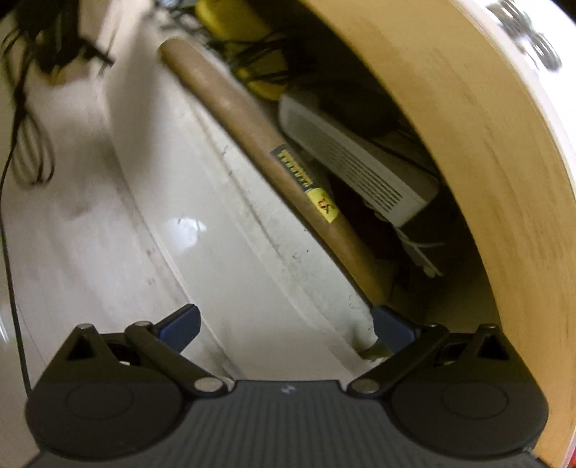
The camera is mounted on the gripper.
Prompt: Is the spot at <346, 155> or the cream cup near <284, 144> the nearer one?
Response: No cream cup visible.

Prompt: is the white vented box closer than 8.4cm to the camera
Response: No.

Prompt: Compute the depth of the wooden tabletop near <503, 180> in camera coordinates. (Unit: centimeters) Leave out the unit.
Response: 7.0

